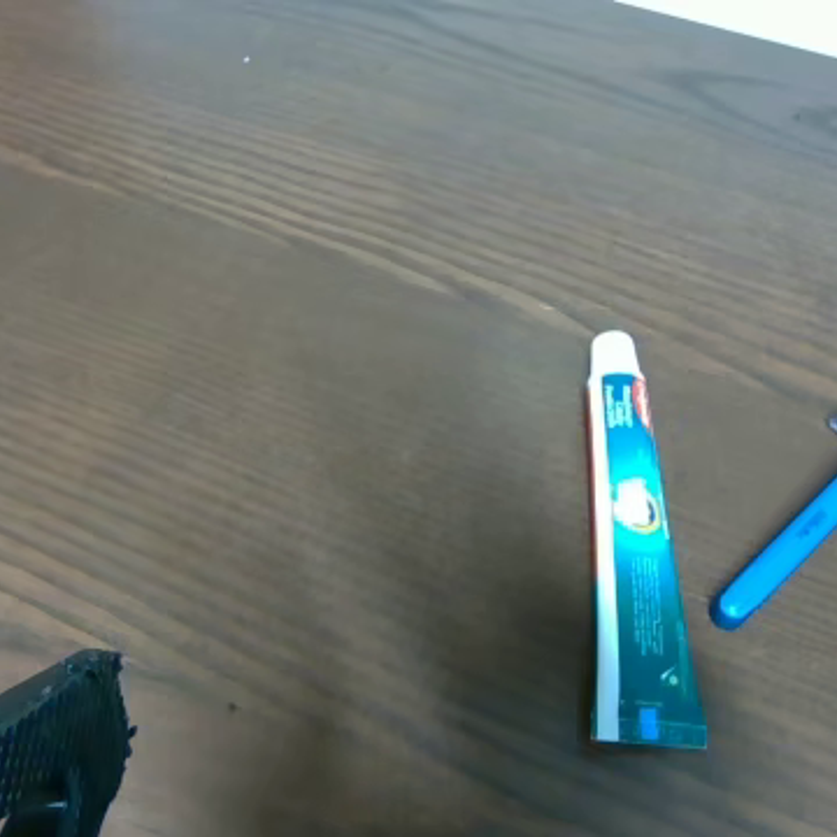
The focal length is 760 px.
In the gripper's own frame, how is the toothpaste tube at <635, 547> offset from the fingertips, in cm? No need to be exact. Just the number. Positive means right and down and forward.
5, 7, 12
